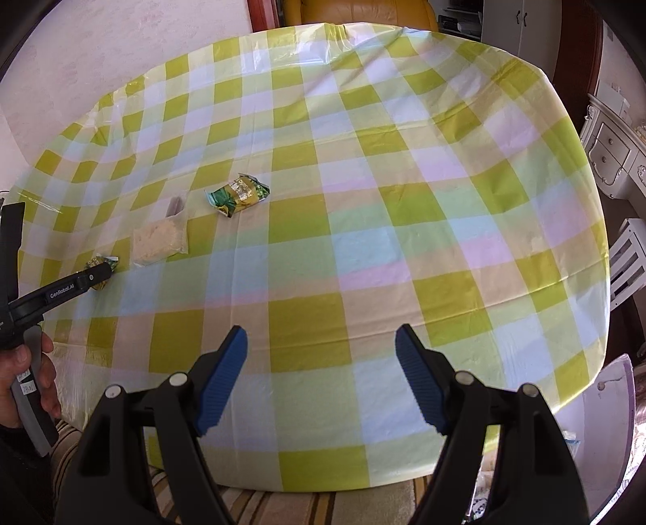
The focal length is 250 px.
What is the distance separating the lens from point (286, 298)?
0.615 feet

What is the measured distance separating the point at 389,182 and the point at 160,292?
0.844 feet

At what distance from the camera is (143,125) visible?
34.7cm

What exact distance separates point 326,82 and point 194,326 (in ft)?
1.333

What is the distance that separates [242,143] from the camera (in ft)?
1.060

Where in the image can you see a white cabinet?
(613,153)

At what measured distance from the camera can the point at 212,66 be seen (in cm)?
33.8

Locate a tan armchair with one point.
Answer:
(355, 12)

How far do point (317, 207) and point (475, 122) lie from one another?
23.1 cm

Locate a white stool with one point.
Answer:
[630, 258]

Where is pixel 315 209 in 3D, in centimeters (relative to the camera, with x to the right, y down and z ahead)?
(-0.6, -5.5, 23.6)

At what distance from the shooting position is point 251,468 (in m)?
0.120

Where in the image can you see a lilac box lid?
(613,383)

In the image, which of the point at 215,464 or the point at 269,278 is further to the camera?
the point at 269,278

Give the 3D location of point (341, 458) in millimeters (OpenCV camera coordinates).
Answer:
(12, 121, 123)

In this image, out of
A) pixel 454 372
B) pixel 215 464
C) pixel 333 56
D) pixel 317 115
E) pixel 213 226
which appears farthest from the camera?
pixel 333 56

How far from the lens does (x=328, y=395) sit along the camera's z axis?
147 millimetres

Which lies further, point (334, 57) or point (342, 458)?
point (334, 57)

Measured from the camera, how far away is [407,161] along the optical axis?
0.259m

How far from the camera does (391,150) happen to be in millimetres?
270

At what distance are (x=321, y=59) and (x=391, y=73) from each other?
5.74 inches
